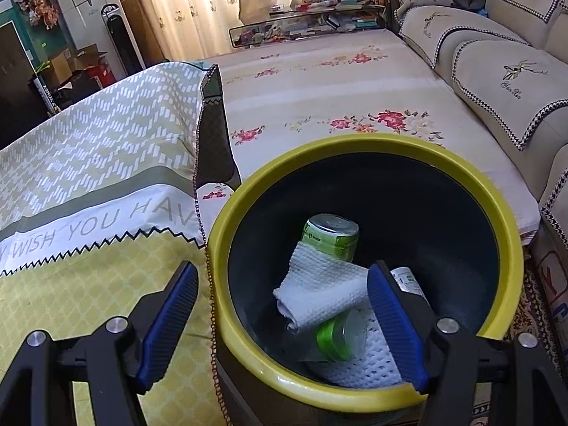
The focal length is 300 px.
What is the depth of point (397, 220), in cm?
28.9
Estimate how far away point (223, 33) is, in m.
2.449
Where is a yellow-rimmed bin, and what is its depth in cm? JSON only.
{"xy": [512, 243], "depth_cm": 15.7}
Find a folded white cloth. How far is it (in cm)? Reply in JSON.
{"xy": [319, 291], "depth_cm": 26.2}
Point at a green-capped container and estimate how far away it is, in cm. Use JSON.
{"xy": [340, 340], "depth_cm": 23.7}
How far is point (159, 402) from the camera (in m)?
0.102
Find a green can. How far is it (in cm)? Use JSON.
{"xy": [331, 235], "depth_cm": 27.0}
